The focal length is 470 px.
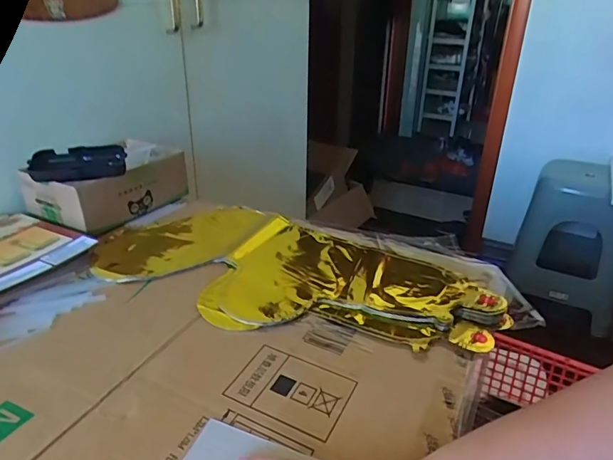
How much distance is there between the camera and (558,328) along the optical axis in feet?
6.09

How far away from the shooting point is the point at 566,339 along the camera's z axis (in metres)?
1.86

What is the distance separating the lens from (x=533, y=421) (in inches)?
10.88

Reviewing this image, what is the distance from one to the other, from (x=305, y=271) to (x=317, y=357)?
0.440 feet

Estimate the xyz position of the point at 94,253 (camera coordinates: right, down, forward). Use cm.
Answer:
(-25.6, 2.8, 56.2)

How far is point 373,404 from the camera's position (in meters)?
0.37

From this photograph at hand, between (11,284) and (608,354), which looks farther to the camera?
(608,354)

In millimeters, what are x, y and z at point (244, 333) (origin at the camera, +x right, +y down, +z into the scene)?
(-57, 96, 431)

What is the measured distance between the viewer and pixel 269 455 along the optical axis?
313 millimetres

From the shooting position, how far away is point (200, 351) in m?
0.41

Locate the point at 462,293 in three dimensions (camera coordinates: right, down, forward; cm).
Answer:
(16.3, 6.7, 48.6)

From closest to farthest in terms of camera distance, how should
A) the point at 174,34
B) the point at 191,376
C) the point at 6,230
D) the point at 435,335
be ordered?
the point at 191,376 < the point at 435,335 < the point at 6,230 < the point at 174,34

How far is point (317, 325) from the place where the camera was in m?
0.44

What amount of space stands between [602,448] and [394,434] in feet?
0.45

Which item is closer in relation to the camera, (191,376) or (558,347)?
(191,376)

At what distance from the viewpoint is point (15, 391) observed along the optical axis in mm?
363

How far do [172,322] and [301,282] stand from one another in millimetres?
139

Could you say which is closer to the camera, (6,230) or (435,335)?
(435,335)

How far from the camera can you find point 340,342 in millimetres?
428

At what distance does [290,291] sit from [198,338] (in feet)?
0.34

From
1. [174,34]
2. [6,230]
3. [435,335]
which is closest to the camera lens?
[435,335]

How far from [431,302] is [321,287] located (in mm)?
114

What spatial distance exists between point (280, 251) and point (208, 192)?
3.129 ft
